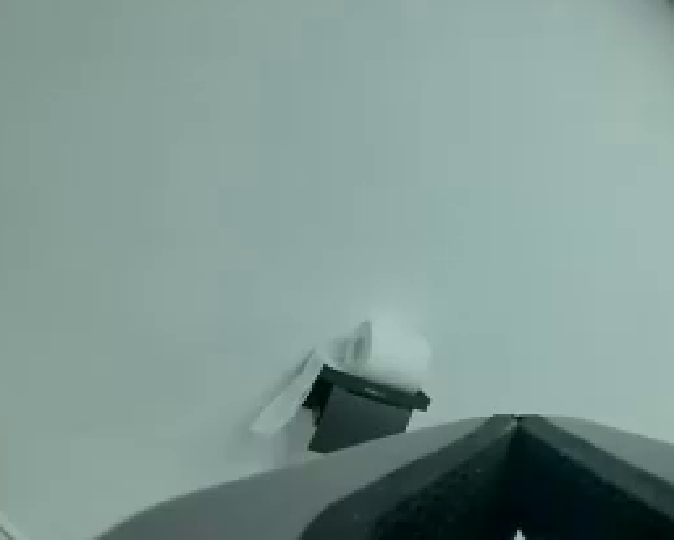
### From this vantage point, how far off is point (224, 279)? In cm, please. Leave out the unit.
66.0

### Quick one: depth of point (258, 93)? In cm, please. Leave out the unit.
66.3

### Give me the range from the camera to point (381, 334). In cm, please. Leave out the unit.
59.6

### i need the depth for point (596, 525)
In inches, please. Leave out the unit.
2.6

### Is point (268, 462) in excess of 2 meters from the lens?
No

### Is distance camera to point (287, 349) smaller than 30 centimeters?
No

